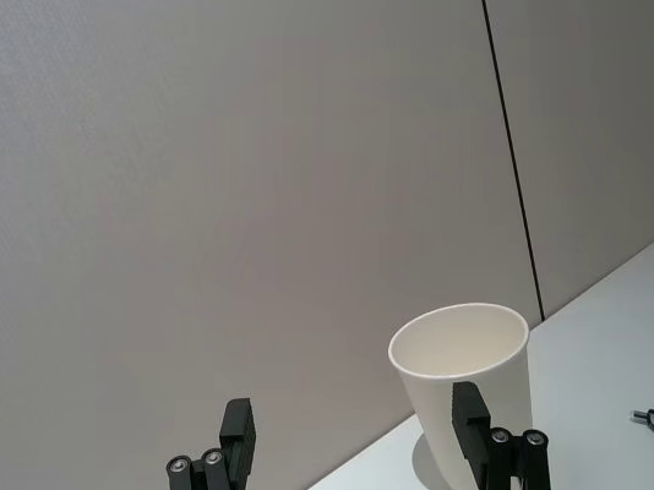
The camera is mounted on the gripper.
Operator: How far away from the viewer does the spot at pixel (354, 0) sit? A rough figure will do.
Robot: 0.34 m
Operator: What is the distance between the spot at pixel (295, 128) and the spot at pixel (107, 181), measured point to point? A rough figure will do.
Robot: 0.13 m
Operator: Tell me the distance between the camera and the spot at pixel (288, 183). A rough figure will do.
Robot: 0.33 m
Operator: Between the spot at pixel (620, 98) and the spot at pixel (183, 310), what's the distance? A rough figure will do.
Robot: 0.49 m
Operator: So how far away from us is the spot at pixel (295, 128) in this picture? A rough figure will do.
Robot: 0.33 m
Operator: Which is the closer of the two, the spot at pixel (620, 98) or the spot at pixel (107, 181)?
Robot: The spot at pixel (107, 181)
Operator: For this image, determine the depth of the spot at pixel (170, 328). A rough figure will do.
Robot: 0.31 m
